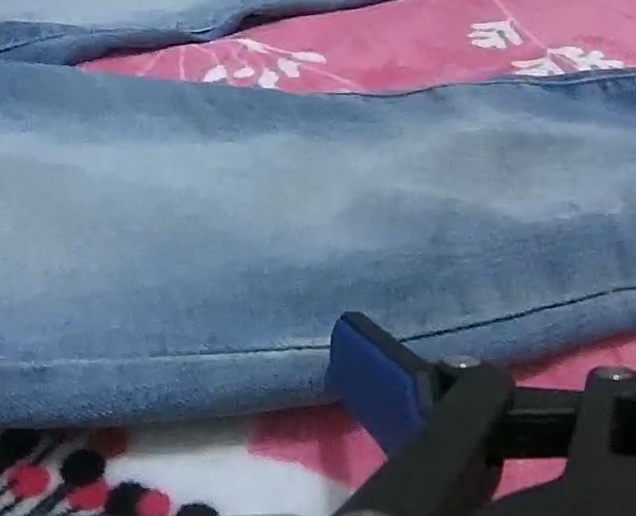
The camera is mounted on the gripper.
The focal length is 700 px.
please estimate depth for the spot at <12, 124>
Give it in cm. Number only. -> 25.1
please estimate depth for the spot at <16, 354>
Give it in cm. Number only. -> 17.2
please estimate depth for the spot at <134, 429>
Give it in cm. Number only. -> 16.8
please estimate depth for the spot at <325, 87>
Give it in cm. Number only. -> 32.8
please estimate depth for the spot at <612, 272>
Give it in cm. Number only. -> 22.0
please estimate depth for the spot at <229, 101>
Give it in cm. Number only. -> 28.0
